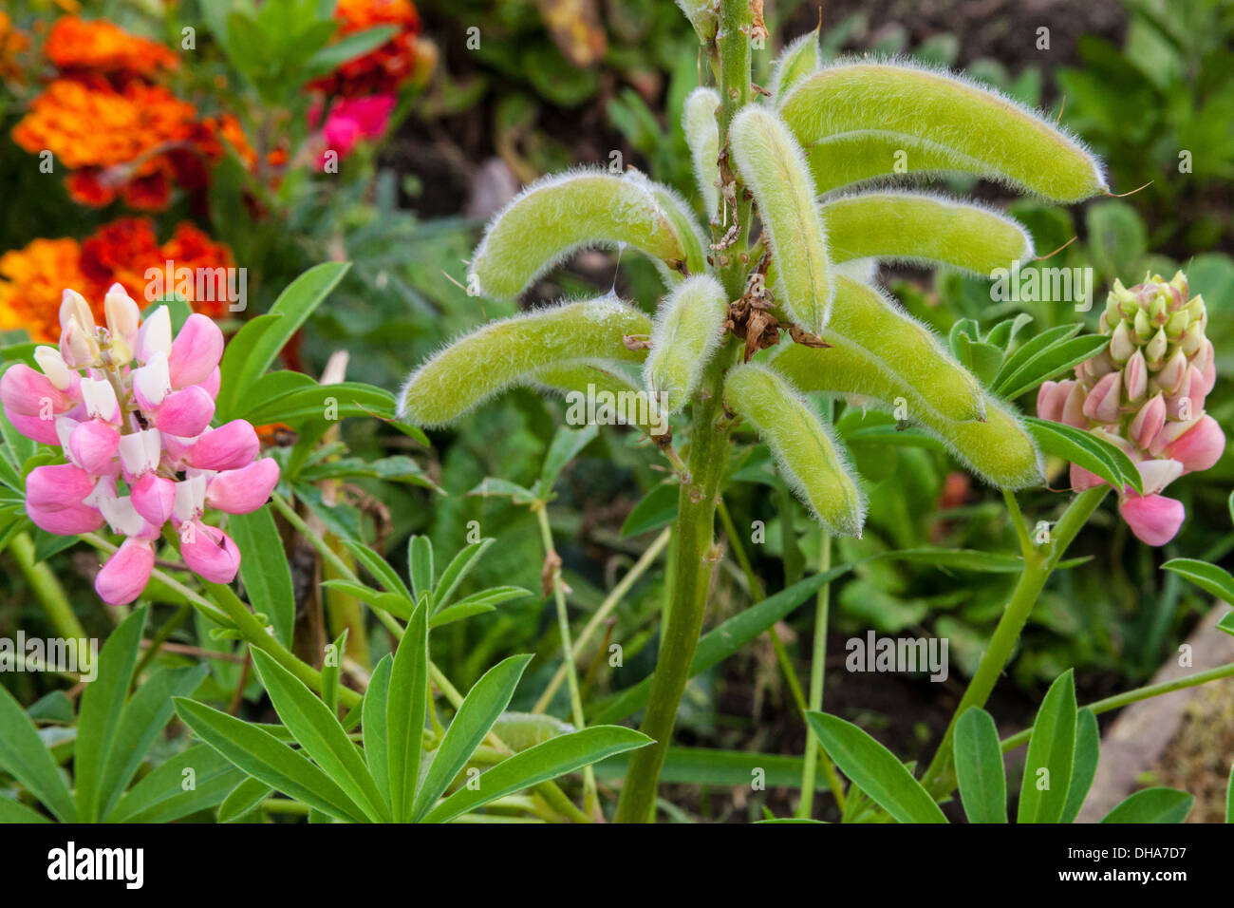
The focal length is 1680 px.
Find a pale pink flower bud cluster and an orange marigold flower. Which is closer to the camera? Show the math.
Pale pink flower bud cluster: pixel (1146, 398), depth ≈ 27.9 cm
Orange marigold flower: pixel (116, 140), depth ≈ 42.1 cm
Compare the depths: 27.9 < 42.1
Closer to the camera: pale pink flower bud cluster
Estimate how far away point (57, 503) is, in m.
0.246
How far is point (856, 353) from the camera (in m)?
0.258
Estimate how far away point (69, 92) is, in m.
0.422
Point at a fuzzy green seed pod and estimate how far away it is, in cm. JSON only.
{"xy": [943, 122], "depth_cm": 24.8}
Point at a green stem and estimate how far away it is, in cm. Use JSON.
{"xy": [683, 595], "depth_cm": 26.8}
